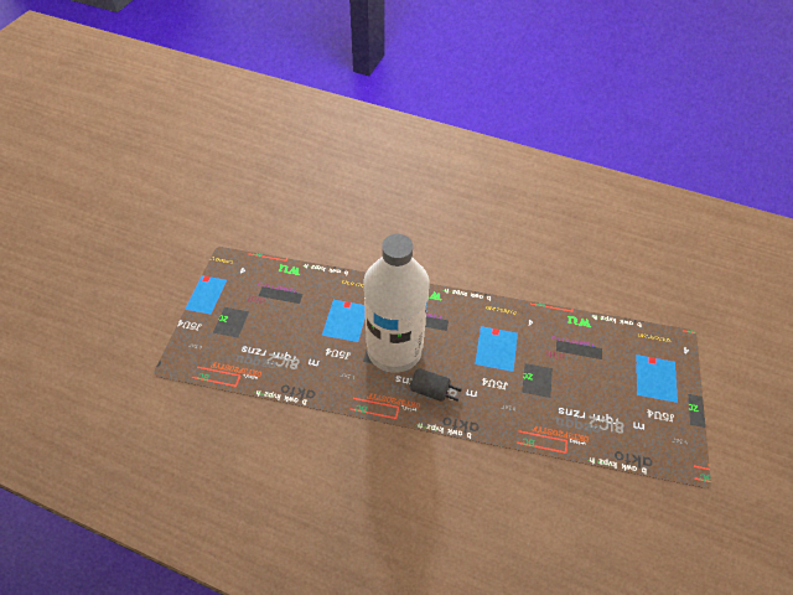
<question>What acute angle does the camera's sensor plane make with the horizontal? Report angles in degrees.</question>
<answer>35</answer>
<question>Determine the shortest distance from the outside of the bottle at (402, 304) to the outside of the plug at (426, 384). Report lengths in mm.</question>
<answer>10</answer>
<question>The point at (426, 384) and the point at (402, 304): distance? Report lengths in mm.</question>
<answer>127</answer>
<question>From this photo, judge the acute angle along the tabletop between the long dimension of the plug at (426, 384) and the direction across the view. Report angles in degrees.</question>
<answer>21</answer>
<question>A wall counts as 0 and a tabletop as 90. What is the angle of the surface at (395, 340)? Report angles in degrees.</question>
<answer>0</answer>
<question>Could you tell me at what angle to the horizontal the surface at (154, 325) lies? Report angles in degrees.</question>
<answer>0</answer>
